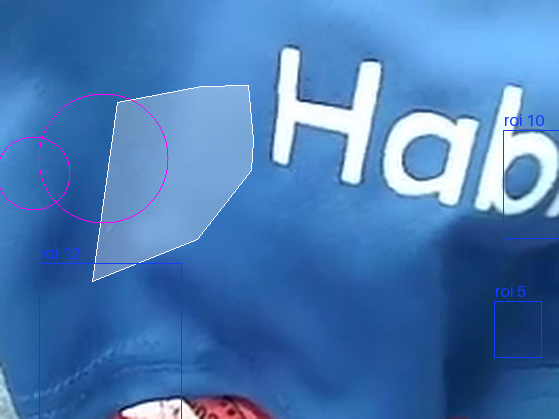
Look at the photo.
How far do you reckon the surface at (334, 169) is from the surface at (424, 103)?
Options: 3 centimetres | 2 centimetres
2 centimetres
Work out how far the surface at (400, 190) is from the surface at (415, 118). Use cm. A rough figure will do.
1 centimetre
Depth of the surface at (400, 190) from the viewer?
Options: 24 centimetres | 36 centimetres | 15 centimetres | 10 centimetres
15 centimetres
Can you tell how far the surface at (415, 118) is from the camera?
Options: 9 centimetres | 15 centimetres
15 centimetres
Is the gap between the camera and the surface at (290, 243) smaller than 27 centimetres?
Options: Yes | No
Yes
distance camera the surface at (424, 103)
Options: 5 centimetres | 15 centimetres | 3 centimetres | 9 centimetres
15 centimetres
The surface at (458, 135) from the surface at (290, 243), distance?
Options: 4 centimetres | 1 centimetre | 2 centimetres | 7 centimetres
4 centimetres
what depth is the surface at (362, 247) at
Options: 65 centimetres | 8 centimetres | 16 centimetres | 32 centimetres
16 centimetres
